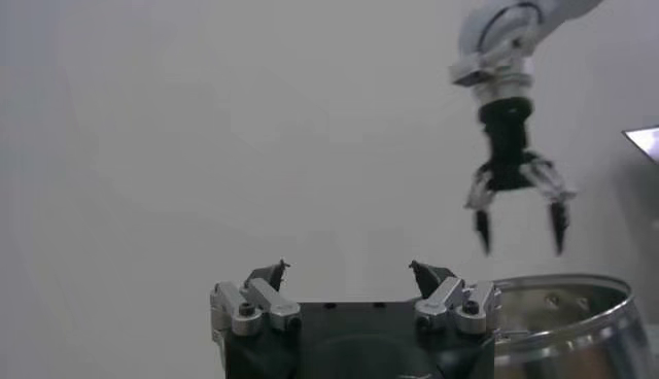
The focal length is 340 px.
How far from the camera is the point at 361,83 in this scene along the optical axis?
758 millimetres

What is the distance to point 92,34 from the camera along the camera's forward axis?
65.4cm

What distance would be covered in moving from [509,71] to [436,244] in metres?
0.42

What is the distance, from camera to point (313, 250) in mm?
681

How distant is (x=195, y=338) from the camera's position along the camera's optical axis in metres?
0.61

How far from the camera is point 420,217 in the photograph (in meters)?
0.74

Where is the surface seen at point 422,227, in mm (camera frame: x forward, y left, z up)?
(735, -198, -78)

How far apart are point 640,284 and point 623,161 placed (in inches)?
12.74

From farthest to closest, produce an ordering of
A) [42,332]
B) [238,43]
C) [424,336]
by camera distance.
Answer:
1. [238,43]
2. [42,332]
3. [424,336]

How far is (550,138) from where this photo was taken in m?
0.87

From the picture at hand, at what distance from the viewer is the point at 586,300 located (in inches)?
15.59

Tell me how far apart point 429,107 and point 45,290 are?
83.5cm

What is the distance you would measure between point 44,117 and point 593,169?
1.25 m

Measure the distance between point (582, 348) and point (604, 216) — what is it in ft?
2.62

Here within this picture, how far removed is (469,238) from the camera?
753 millimetres

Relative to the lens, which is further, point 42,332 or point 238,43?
point 238,43

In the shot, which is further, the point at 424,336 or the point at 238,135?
the point at 238,135

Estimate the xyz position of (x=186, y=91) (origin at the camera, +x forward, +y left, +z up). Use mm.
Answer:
(677, 290, 200)

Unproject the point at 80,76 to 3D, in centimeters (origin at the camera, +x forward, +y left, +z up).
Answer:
(63.9, 47.8, 21.7)

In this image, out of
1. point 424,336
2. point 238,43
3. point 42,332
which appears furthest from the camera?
point 238,43

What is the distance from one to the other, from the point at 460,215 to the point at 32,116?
34.29 inches

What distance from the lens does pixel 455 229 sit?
750 mm
